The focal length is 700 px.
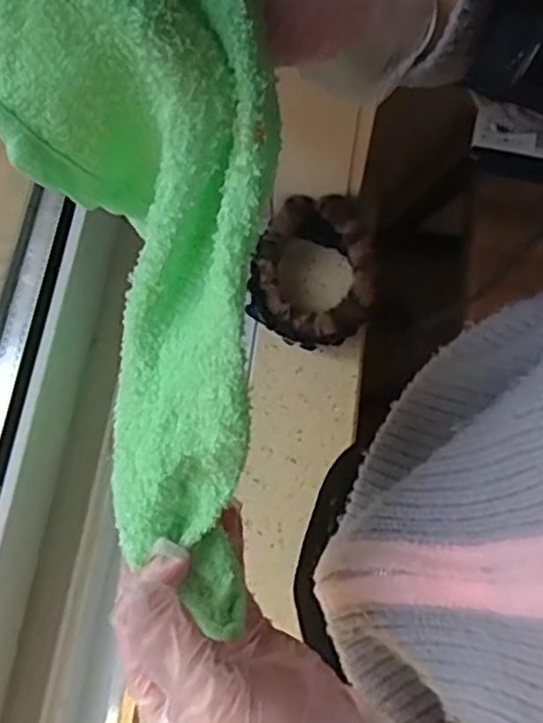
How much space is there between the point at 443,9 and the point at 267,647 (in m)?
0.290

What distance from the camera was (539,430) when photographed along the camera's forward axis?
0.964ft

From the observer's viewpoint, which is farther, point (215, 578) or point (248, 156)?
point (215, 578)

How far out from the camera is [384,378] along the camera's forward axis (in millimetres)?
1457

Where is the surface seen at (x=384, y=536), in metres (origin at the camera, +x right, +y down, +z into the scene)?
(0.060, 0.091, 0.382)

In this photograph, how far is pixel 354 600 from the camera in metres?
0.387

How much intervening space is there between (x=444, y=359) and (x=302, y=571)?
0.807 ft

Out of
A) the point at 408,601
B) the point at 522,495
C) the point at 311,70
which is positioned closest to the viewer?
the point at 311,70

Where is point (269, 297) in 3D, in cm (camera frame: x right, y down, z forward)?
(-0.2, -7.2, 77.7)

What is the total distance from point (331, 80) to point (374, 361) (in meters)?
1.191

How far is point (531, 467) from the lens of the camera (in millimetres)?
300

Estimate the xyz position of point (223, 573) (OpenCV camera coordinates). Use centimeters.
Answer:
(-2.1, 9.1, 31.8)

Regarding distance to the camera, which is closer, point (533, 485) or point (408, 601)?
point (533, 485)

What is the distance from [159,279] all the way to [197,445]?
67mm

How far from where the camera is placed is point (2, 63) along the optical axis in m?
0.216

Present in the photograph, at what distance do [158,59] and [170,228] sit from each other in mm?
61

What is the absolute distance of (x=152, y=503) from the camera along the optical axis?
0.299 m

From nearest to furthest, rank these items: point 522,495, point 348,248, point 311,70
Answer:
point 311,70 < point 522,495 < point 348,248

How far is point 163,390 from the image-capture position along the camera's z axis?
283mm

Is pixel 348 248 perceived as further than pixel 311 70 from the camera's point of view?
Yes

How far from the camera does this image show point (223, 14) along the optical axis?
20.7 centimetres

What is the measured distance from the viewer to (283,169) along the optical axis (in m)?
0.766

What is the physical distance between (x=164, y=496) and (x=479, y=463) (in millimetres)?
144
